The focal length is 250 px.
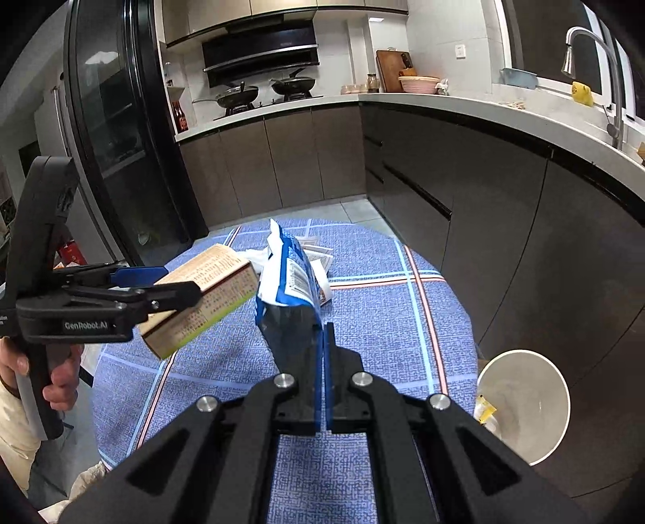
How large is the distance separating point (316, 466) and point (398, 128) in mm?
1193

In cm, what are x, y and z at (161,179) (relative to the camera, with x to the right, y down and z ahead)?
(-108.5, -58.8, 131.4)

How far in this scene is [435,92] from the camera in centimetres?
118.3

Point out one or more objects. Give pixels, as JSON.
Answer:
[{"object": "white round bin", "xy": [524, 403]}, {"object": "black fridge", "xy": [113, 161]}]

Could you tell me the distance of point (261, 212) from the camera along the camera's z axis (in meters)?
1.750

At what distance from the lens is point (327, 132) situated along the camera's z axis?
4.795ft

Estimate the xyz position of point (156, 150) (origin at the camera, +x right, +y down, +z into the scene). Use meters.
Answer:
(-1.092, -0.768, 1.210)

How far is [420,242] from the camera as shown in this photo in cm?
109.1

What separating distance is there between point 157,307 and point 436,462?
0.529 feet

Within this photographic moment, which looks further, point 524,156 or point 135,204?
point 135,204

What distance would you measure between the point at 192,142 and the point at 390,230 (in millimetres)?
1421

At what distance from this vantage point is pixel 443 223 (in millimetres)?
848

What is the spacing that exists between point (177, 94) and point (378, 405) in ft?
7.301

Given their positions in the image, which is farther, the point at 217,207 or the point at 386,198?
the point at 217,207

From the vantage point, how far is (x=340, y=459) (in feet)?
0.554

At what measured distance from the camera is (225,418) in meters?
0.065

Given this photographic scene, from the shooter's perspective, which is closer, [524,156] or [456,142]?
[524,156]

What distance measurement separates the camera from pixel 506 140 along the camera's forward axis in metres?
0.414
